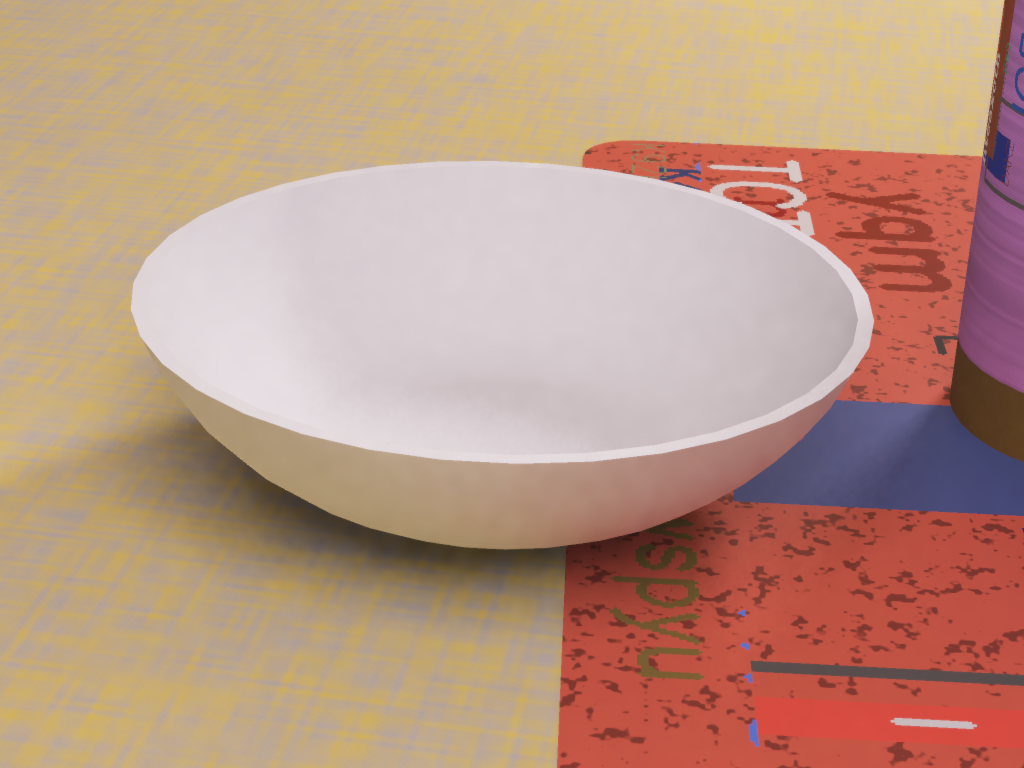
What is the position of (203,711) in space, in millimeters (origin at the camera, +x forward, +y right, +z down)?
(344, -50, 53)

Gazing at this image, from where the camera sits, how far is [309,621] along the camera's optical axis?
0.37 m

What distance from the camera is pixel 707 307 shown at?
0.45 m

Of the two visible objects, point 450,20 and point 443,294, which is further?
point 450,20

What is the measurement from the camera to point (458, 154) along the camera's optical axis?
0.58 meters

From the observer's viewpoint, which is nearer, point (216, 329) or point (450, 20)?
point (216, 329)

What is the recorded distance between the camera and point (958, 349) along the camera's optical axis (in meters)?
0.45

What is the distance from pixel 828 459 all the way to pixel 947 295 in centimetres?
9.5

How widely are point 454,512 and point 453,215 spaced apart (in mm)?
125

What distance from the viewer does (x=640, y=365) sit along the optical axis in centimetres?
44.8

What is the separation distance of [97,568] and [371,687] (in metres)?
0.06

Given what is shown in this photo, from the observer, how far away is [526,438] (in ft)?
1.39

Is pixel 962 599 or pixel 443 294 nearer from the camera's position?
pixel 962 599

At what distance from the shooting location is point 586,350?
1.492 ft

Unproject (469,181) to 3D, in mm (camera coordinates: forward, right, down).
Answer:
(466, -9, -45)

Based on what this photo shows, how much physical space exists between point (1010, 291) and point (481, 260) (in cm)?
11.5

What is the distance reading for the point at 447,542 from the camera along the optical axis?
1.227 feet

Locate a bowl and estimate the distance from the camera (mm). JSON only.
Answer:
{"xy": [501, 345], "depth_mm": 457}
